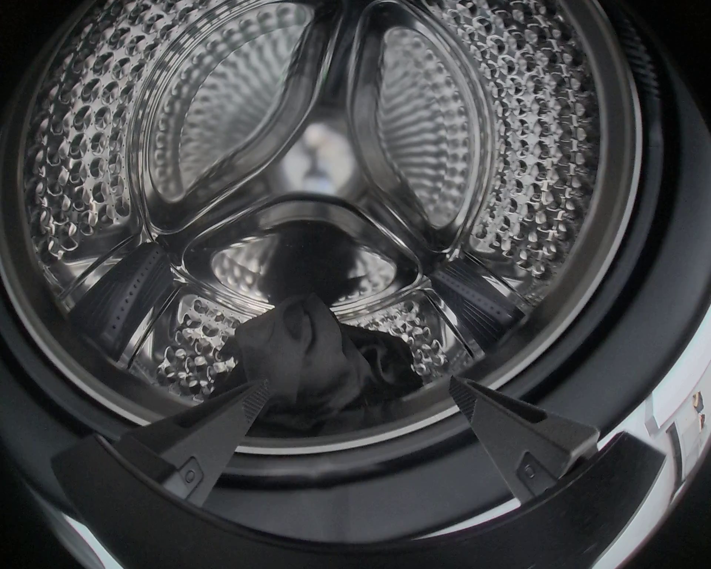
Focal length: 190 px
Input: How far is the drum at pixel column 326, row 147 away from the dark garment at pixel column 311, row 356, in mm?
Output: 205 mm
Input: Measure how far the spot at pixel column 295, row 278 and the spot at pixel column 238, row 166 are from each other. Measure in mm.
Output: 177 mm
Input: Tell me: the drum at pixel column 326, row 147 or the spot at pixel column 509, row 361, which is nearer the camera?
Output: The spot at pixel column 509, row 361
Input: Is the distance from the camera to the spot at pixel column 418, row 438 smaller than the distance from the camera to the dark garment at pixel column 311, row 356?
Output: Yes
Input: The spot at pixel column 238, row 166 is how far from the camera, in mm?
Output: 167 mm
